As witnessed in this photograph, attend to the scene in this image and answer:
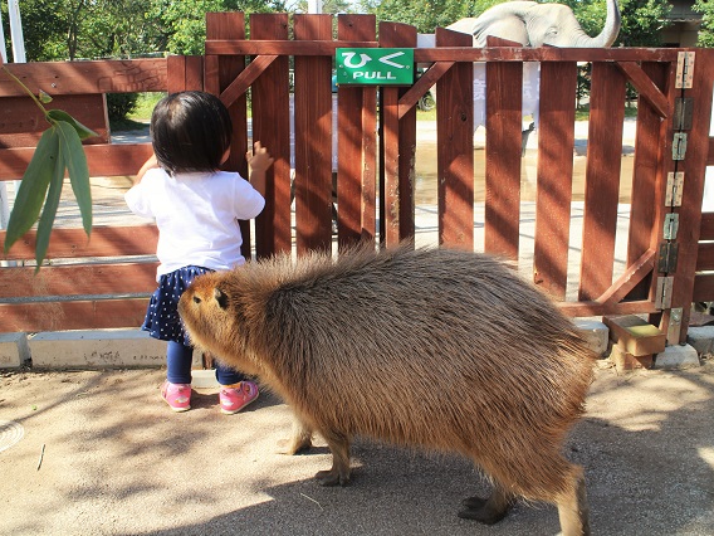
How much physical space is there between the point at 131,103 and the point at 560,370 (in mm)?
22370

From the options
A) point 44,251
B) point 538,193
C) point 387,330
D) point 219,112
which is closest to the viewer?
point 44,251

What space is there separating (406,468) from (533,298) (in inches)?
41.2

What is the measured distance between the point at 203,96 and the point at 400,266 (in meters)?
1.32

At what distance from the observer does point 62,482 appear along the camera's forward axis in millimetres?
3101

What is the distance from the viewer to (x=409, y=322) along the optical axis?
2710mm

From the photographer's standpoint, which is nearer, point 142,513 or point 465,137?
point 142,513

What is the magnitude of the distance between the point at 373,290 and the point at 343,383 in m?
0.39

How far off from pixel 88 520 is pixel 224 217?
1.49 m

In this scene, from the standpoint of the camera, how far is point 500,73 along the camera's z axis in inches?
152

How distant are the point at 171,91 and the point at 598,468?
9.31 feet

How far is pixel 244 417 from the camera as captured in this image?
12.2ft

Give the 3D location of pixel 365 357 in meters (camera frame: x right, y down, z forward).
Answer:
(0.03, 0.34, 2.70)

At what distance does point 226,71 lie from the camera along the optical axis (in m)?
3.74

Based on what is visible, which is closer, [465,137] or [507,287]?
[507,287]

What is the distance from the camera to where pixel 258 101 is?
3800mm

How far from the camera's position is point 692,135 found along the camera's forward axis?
399cm

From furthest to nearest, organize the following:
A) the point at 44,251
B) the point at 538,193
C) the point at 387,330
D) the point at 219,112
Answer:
the point at 538,193, the point at 219,112, the point at 387,330, the point at 44,251

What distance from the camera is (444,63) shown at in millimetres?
3772

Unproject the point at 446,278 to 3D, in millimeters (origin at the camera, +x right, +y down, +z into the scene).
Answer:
(357, 42, 2816)

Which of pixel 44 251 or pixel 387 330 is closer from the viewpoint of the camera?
pixel 44 251

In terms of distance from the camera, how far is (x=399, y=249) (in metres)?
3.05

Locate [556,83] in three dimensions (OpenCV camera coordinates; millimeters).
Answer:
(1100, -1016, 3916)
